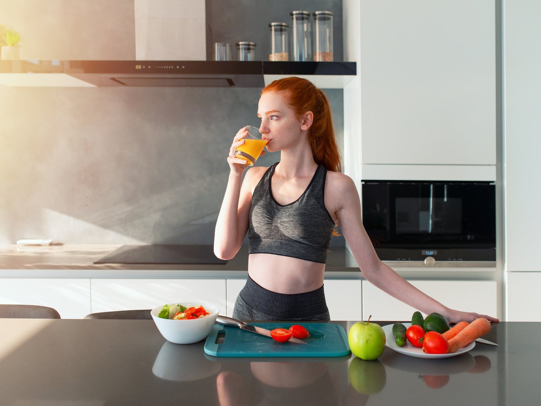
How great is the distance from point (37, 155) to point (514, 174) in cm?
277

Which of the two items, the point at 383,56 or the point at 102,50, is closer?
the point at 383,56

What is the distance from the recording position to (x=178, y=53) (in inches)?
92.1

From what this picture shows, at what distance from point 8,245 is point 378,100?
243 cm

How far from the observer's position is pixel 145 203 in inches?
109

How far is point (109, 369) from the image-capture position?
0.85 meters

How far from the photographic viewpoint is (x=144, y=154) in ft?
9.01

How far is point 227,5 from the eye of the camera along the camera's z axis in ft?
8.84

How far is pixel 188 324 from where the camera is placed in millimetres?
951

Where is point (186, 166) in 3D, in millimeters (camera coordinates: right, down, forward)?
(-544, -235, 2756)

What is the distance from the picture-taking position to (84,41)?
2.70 meters

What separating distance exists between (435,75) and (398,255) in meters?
0.91

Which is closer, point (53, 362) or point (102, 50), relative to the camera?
point (53, 362)

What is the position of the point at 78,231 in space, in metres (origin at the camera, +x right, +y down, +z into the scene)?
(-1.25, 0.18, 2.76)

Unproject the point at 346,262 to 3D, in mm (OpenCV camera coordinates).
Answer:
(388, 301, 2191)

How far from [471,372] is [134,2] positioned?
254 cm

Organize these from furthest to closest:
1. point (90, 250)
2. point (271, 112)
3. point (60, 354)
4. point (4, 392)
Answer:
point (90, 250), point (271, 112), point (60, 354), point (4, 392)

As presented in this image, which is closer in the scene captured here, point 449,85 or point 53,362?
point 53,362

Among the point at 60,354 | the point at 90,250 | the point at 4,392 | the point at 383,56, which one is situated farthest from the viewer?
the point at 90,250

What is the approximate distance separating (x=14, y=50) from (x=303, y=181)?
1973 mm

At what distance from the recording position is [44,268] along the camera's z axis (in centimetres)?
212

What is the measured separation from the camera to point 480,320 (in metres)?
1.01

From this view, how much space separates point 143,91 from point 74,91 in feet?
1.43
